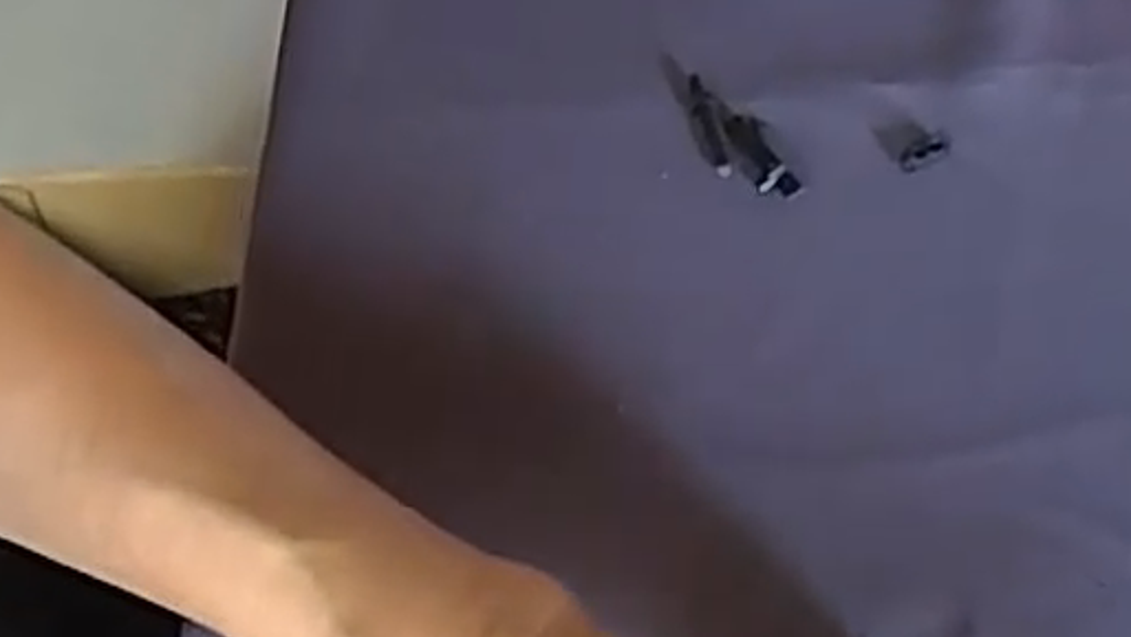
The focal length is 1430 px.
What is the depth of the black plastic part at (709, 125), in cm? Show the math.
Endpoints: (699, 74), (716, 173)
Physical span ≈ 2.9 cm
Apparent span = sqrt((716 - 699)^2 + (173 - 74)^2) = 100 px
Distance = focal length * physical span / apparent span = 1430 * 2.9 / 100 = 41.5 cm
